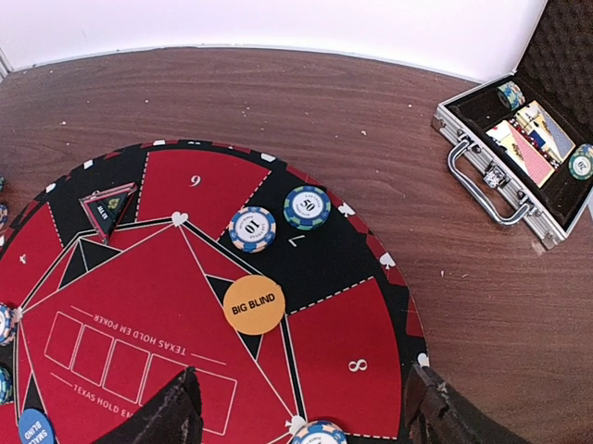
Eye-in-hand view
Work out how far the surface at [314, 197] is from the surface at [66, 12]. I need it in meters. Estimated: 0.583 m.
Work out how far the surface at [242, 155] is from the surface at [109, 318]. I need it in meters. Estimated: 0.202 m.
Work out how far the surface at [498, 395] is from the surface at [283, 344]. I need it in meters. Estimated: 0.192 m.
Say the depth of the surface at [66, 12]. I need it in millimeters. Roughly 378 mm from the viewpoint.
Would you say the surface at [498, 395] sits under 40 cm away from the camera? yes
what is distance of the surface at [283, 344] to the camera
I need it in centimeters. It's roughly 22.5 cm from the lens.
